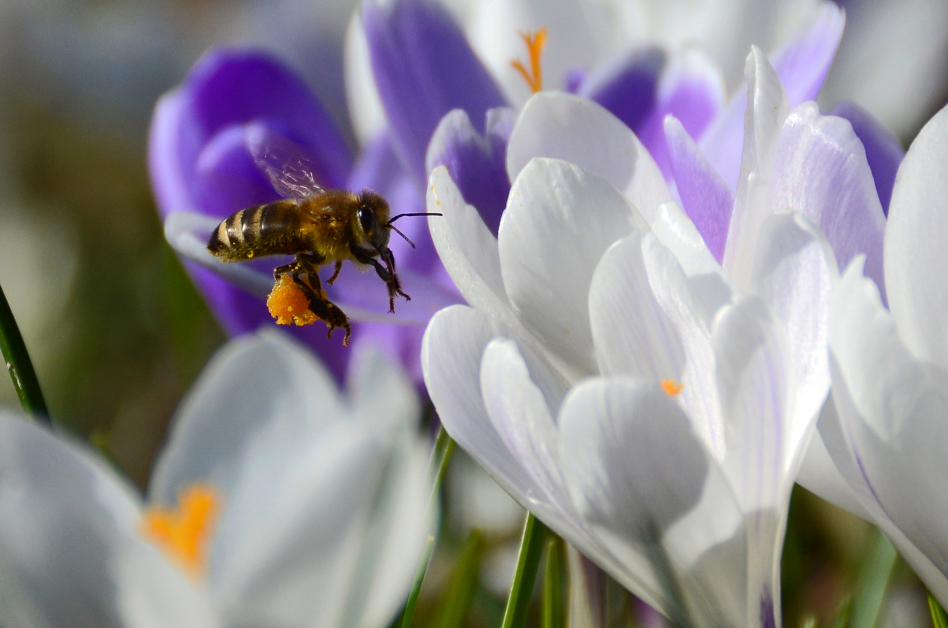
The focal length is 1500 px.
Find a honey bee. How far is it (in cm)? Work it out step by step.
Position in the image: (312, 232)
Endpoints: (242, 209), (410, 298)
Size in the image = sqrt((410 - 242)^2 + (298 - 209)^2) = 190 px
Real size ≈ 1.3 cm
Distance from the camera = focal length * real size / size in the image = 1500 * 1.3 / 190 = 10.3 cm
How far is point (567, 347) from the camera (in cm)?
6.4
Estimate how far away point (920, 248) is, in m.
0.060
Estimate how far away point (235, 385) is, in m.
0.063
